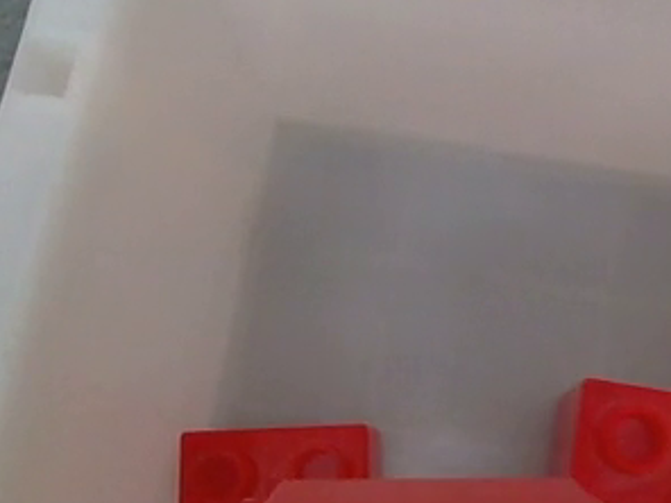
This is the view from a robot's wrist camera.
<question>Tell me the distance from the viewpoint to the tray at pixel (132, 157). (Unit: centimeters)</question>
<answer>The depth is 12.1 centimeters.</answer>
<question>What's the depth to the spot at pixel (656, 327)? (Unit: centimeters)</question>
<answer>The spot at pixel (656, 327) sits about 16.1 centimeters away.</answer>
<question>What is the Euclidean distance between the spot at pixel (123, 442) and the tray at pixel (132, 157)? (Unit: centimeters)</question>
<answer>Approximately 4.2 centimeters.</answer>
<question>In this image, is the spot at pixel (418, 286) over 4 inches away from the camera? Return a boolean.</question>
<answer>True</answer>
